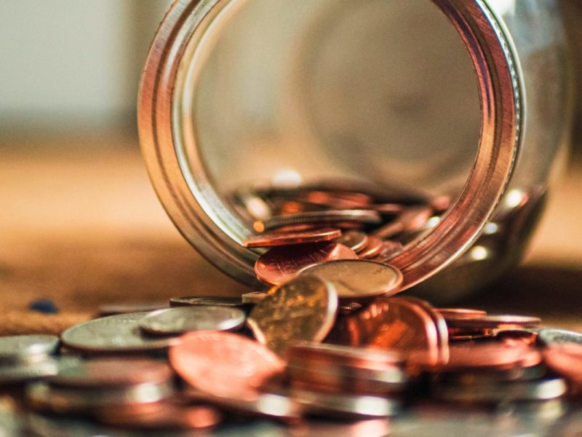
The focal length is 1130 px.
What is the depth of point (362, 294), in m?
0.19
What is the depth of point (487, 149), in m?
0.21
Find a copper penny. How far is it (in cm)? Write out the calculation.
Location: (390, 328)
Endpoints: (336, 323), (439, 334)
Span in pixels = √((439 − 336)² + (334 − 323)²) = 104 px
Actual span ≈ 1.8 cm
Distance from the camera = focal length × actual span ÷ span in pixels = 1130 × 1.8 ÷ 104 = 19.6 cm
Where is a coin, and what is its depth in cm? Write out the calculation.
Location: (318, 218)
Endpoints: (252, 225), (379, 215)
Span in pixels = √((379 − 252)² + (225 − 215)²) = 127 px
Actual span ≈ 2.5 cm
Distance from the camera = focal length × actual span ÷ span in pixels = 1130 × 2.5 ÷ 127 = 22.2 cm
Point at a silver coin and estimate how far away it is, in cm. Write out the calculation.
Location: (503, 391)
Endpoints: (435, 394), (566, 388)
Span in pixels = √((566 − 435)² + (394 − 388)²) = 131 px
Actual span ≈ 2.1 cm
Distance from the camera = focal length × actual span ÷ span in pixels = 1130 × 2.1 ÷ 131 = 18.1 cm
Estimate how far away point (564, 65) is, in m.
0.24
